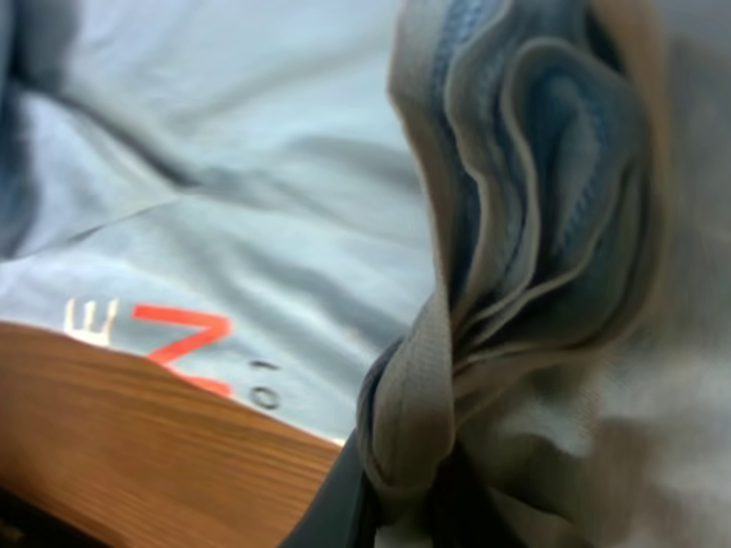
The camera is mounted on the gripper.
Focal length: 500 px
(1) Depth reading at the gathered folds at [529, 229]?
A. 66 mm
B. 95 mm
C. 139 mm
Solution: C
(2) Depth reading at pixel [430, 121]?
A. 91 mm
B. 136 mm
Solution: B
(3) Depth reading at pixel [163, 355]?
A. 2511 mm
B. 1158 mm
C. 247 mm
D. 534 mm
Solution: C
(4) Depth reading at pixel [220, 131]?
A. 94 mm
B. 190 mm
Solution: B
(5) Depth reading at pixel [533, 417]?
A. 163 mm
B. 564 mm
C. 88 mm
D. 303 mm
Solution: A
